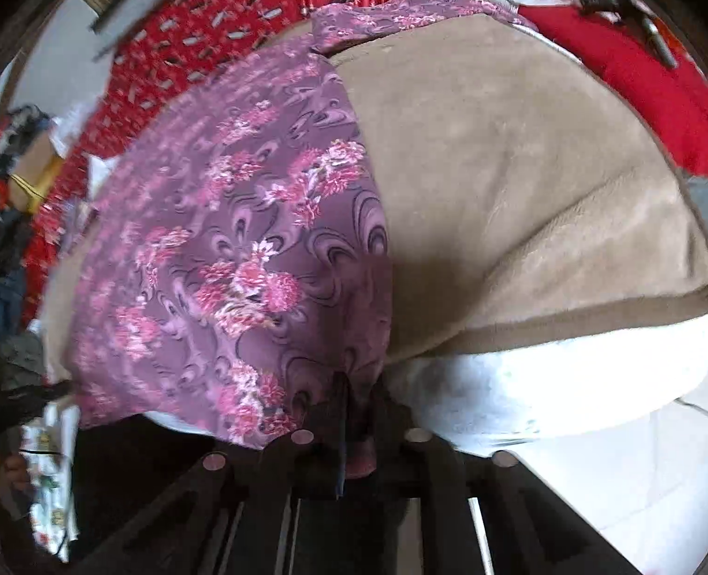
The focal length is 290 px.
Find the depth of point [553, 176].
10.9 centimeters
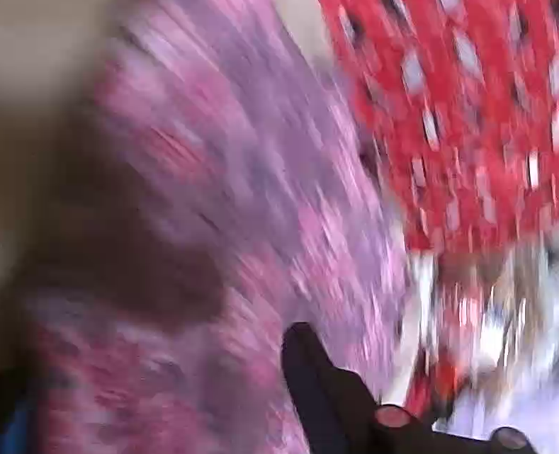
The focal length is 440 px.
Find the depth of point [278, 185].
18.1 centimeters
